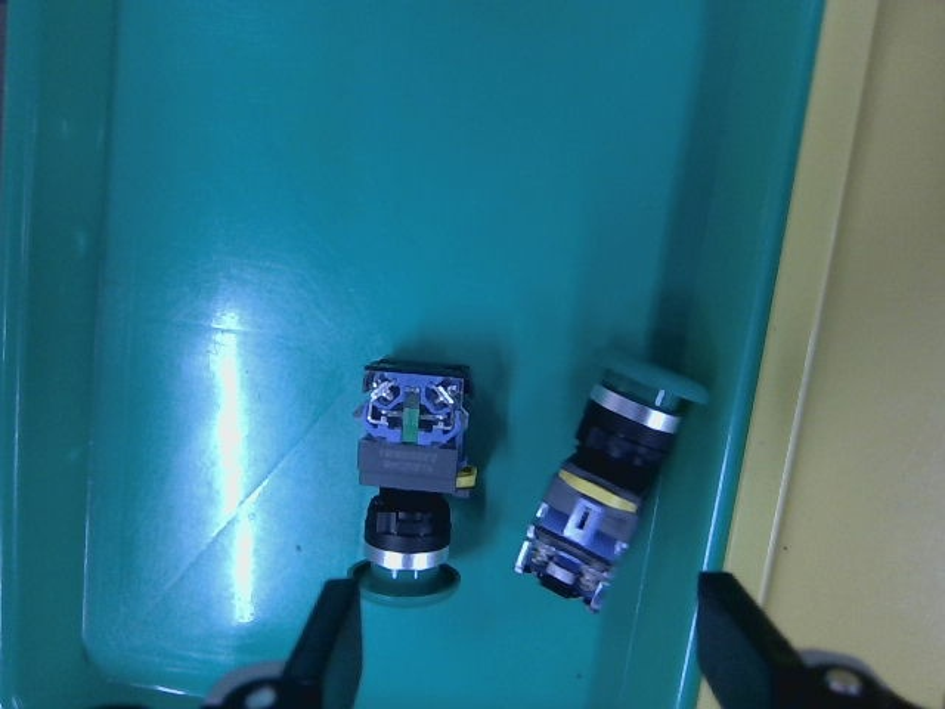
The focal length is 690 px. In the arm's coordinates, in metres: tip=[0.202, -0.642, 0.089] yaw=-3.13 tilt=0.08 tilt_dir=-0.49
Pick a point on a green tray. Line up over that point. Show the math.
Green tray: pixel (263, 198)
Going straight down, the gripper lands at: (525, 492)
Error right in the image: about -0.090 m
Error up in the image: about 0.108 m
Image right, in the arm's axes = (cos(yaw), sin(yaw)) = (cos(-3.13), sin(-3.13)) = (-1.000, -0.012)
Image up, in the arm's axes = (-sin(yaw), cos(yaw)) = (0.012, -1.000)
Move = error right * image right + error up * image up = -0.090 * (-1.000, -0.012) + 0.108 * (0.012, -1.000) = (0.091, -0.107) m
Target = tip + move = (0.202, -0.642) + (0.091, -0.107) = (0.293, -0.749) m
Distance to move = sqrt(0.091^2 + (-0.107)^2) = 0.140 m
Lined up already (within 0.02 m)? 0.140 >= 0.02, so no
